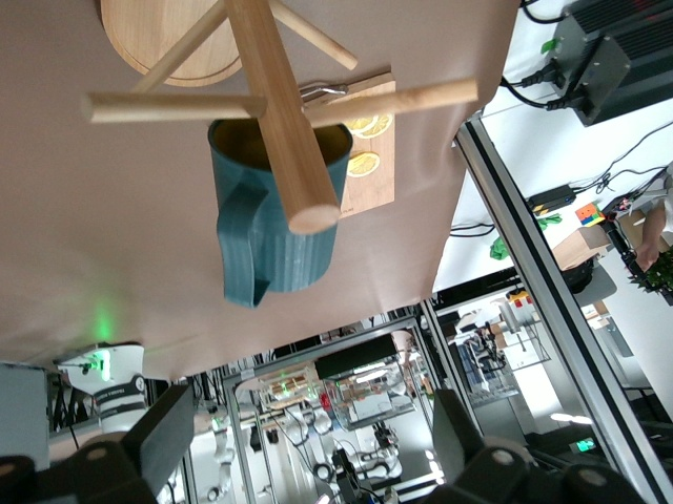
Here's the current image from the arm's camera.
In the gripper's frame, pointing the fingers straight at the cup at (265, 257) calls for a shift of 1.3 in left and 2.1 in up.
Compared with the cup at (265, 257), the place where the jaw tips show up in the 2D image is lower.
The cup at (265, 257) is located 4.1 in from the end effector's fingertips.
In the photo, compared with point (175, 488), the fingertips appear higher.
